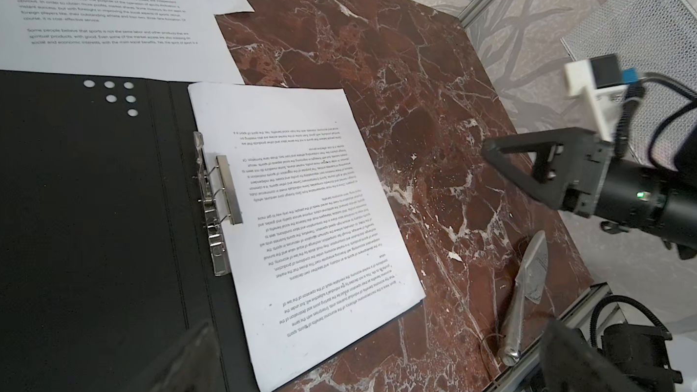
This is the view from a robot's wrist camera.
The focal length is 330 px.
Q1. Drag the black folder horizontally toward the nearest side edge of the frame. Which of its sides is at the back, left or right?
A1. right

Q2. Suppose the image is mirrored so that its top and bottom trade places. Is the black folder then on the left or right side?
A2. left

